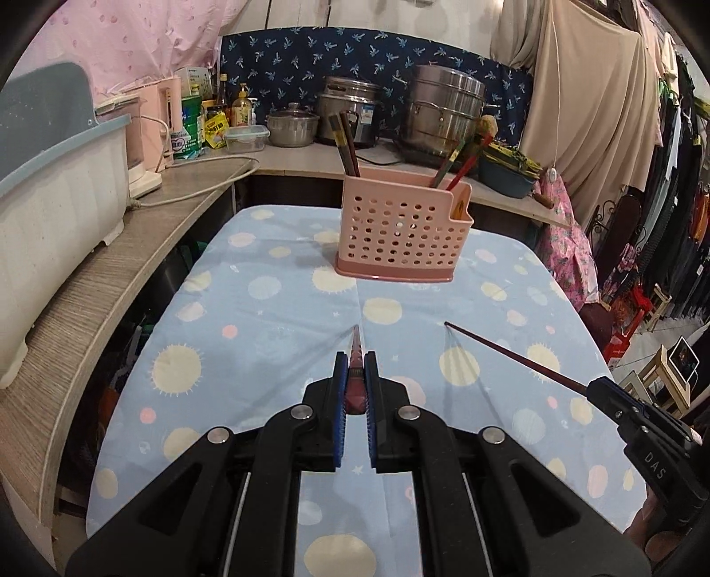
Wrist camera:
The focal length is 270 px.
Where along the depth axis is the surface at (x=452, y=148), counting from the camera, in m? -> 0.802m.
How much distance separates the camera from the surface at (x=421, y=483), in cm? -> 4.9cm.
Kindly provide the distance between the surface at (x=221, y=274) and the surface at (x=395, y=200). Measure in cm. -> 25.8cm.
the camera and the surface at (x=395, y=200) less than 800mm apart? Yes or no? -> Yes.
